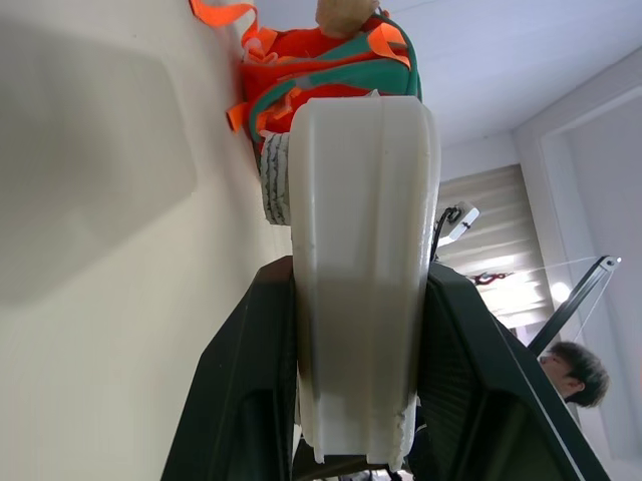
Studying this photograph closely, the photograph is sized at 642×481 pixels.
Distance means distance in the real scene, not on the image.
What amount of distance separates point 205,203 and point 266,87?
0.602ft

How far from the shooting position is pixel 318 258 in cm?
7.5

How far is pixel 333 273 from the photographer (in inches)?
2.96

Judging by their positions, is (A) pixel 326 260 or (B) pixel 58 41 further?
(B) pixel 58 41

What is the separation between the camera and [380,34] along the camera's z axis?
364mm

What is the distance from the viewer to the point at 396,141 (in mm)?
72

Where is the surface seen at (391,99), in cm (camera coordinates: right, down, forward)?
(1.3, -2.6, 7.4)

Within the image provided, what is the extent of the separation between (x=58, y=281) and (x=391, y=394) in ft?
0.355

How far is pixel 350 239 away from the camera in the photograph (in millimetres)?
74

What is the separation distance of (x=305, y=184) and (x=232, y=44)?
1.177 feet

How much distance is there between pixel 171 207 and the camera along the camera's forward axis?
0.643ft

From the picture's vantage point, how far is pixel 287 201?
82 millimetres

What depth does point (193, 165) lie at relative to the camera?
0.232 m

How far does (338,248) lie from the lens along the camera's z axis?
0.075 meters

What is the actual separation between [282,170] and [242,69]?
352 mm

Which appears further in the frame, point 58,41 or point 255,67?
point 255,67

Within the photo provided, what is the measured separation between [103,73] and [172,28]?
9.3cm

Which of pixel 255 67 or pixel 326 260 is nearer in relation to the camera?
pixel 326 260

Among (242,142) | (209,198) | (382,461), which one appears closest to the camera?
(382,461)

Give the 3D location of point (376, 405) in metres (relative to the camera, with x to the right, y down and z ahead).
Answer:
(0.012, 0.035, 0.085)

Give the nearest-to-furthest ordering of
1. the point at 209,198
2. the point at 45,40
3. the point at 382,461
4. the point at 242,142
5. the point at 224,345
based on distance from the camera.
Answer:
the point at 224,345 < the point at 382,461 < the point at 45,40 < the point at 209,198 < the point at 242,142

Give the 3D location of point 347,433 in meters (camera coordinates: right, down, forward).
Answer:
(0.006, 0.044, 0.090)

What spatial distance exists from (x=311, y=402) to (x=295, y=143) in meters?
0.056
